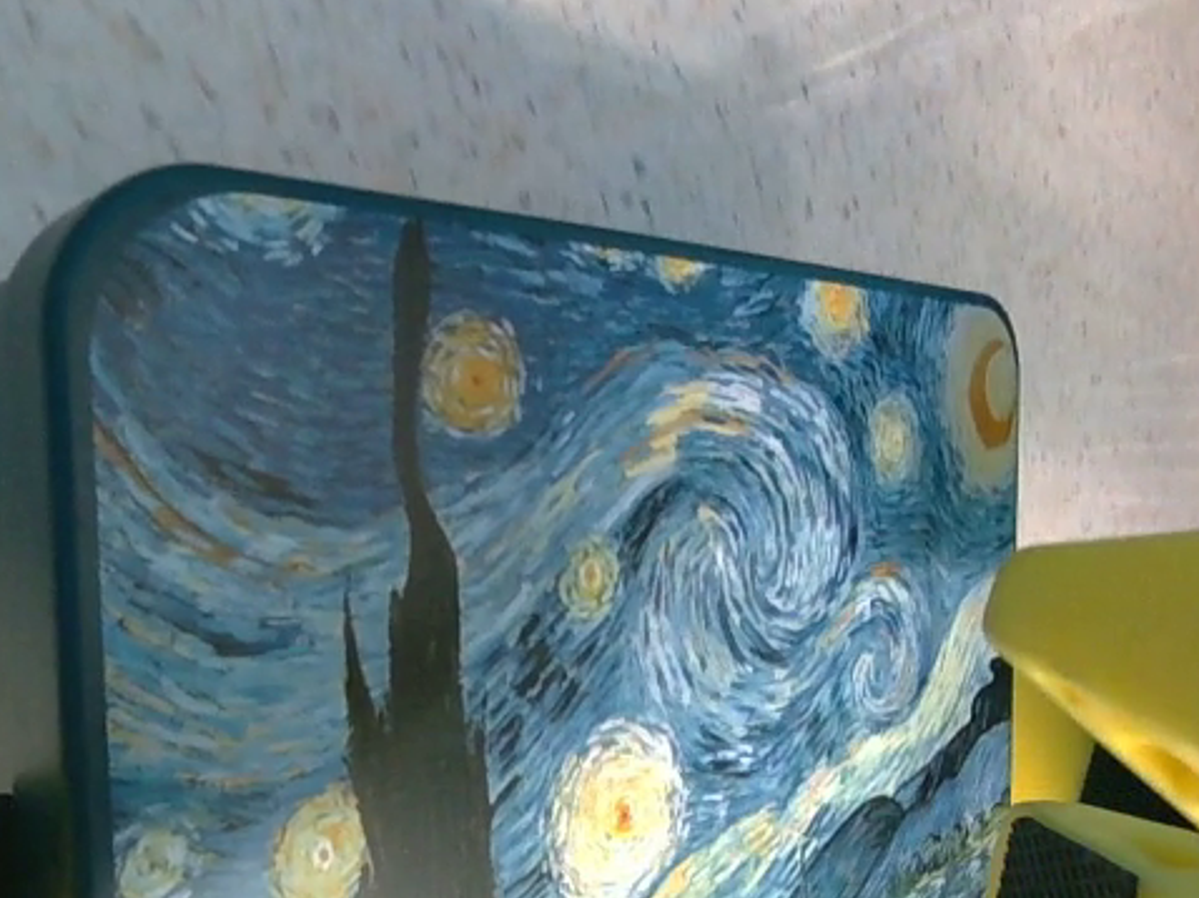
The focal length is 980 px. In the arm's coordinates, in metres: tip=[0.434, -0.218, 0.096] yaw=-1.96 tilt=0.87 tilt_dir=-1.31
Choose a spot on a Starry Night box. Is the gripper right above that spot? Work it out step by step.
Starry Night box: pixel (452, 605)
Where the gripper would land: (449, 828)
Error right in the image ≈ -0.001 m
Error up in the image ≈ 0.022 m
Image right, in the arm's axes = (cos(yaw), sin(yaw)) = (cos(-1.96), sin(-1.96)) = (-0.379, -0.925)
Image up, in the arm's axes = (-sin(yaw), cos(yaw)) = (0.925, -0.379)
Move = error right × image right + error up × image up = -0.001 × (-0.379, -0.925) + 0.022 × (0.925, -0.379) = (0.021, -0.007) m
Goal = tip + move = (0.434, -0.218) + (0.021, -0.007) = (0.455, -0.225) m
Length of the move = √(0.021² + (-0.007)²) = 0.022 m
Lined up (within 0.02 m)? 0.022 ≥ 0.02, so no
